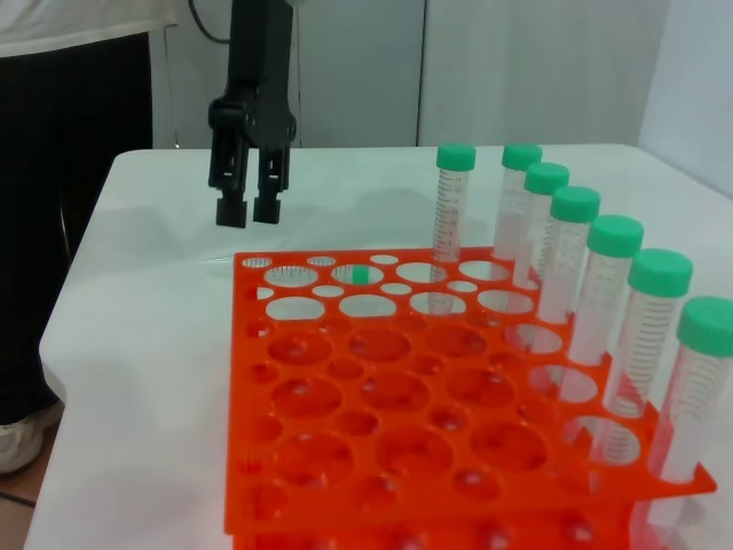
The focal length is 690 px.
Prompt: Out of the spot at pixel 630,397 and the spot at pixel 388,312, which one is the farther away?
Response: Looks like the spot at pixel 388,312.

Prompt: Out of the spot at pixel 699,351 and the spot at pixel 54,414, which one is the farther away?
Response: Looks like the spot at pixel 54,414.

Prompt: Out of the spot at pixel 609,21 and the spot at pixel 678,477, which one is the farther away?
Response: Looks like the spot at pixel 609,21.

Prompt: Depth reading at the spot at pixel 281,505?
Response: The camera is 23.3 cm from the spot at pixel 281,505.

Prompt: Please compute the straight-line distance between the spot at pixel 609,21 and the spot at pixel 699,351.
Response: Roughly 98.7 cm.

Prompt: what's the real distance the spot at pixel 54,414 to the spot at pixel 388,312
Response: Best guess: 123.7 cm.

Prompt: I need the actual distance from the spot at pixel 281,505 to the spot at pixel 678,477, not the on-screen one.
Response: That's roughly 13.9 cm.

